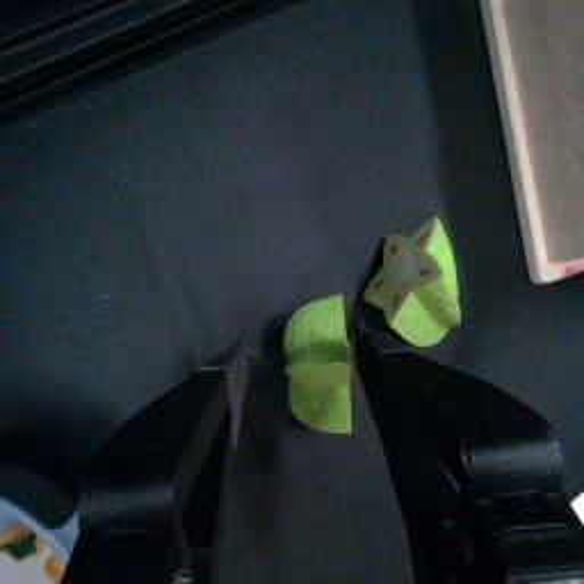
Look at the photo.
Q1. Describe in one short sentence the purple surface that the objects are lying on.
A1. The surface isn't purple; it is a plain, very dark black one.

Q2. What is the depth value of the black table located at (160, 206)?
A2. 7.9 in

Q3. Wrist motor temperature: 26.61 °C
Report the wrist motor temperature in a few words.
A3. 26.61 °C

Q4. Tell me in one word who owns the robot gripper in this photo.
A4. Unknown

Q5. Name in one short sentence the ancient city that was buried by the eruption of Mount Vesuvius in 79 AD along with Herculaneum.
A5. The city was Pompeii.

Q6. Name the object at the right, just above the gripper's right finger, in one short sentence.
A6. It is a cut half of a toy star fruit.

